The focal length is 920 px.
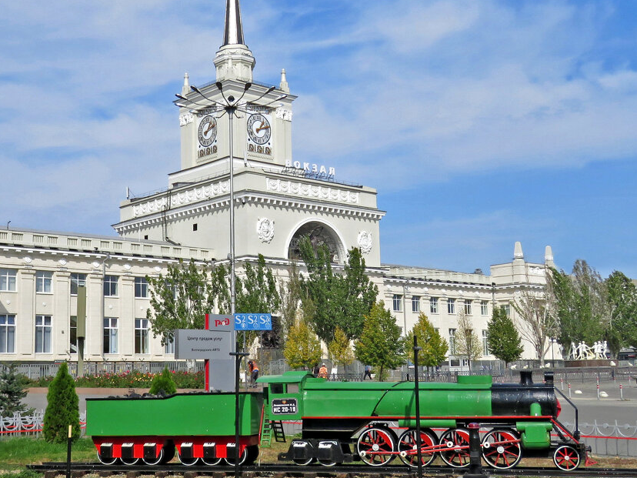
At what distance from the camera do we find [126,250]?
6619 centimetres

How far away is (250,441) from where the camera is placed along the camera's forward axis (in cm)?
2150

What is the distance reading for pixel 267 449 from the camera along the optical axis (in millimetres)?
25463

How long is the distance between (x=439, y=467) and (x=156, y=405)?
22.1ft

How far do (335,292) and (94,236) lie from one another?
57.9 feet

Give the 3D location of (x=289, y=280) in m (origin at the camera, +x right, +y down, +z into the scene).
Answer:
(-2.16, 3.12, 69.29)

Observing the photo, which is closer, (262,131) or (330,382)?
(330,382)

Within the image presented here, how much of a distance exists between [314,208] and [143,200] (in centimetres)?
1527

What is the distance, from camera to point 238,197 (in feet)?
231

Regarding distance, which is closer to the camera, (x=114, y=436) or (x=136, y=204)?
(x=114, y=436)

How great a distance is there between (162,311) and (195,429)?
39.8 meters

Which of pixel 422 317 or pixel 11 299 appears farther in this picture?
pixel 422 317

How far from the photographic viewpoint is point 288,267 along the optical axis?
232 feet

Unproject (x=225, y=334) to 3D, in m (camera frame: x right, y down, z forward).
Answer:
(-3.16, 3.23, 31.32)

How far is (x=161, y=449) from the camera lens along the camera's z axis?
21.6m

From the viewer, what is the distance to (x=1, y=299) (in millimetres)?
59274

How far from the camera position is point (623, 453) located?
23797mm

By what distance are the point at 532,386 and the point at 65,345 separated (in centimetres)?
4642

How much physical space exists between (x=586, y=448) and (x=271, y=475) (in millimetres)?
7146

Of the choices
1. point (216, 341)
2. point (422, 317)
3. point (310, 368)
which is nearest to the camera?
point (216, 341)

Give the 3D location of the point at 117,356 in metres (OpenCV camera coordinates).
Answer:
(-13.83, 8.10, 63.90)

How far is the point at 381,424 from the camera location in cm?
2127

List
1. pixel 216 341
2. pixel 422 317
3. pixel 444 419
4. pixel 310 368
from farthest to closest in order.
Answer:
pixel 422 317 > pixel 310 368 > pixel 216 341 > pixel 444 419
